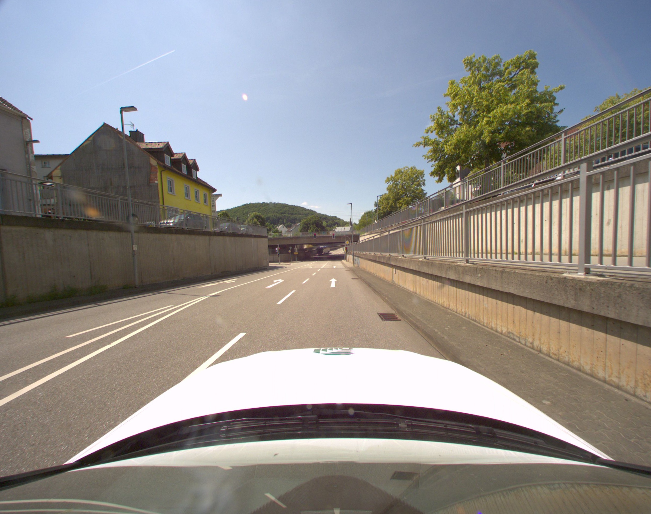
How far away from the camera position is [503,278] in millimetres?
3784

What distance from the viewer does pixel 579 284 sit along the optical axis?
103 inches

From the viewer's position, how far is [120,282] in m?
11.2

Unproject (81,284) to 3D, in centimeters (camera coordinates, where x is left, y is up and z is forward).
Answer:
(968, -111, 948)

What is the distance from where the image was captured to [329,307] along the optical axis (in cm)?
721

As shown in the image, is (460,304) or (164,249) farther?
(164,249)

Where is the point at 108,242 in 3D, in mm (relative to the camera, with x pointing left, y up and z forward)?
(9671, 564, 10654)

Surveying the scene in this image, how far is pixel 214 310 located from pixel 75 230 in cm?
727

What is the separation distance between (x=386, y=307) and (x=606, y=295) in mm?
5036

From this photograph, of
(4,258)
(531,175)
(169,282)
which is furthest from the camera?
(169,282)

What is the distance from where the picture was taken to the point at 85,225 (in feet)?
31.5

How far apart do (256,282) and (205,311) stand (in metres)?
7.71

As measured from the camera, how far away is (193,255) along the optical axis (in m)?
17.1

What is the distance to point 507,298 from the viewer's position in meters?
3.84

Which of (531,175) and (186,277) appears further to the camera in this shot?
(186,277)

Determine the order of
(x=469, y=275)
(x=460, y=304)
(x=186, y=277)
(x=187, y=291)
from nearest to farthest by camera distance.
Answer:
(x=469, y=275), (x=460, y=304), (x=187, y=291), (x=186, y=277)

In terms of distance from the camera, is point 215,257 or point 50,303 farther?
point 215,257

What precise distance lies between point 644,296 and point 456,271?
10.6 ft

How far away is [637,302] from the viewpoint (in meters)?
2.10

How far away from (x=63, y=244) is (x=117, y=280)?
2.62 metres

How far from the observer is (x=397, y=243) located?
1077cm

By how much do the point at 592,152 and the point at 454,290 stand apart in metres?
3.58

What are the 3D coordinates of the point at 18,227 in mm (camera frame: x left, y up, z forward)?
(9759, 881, 7628)
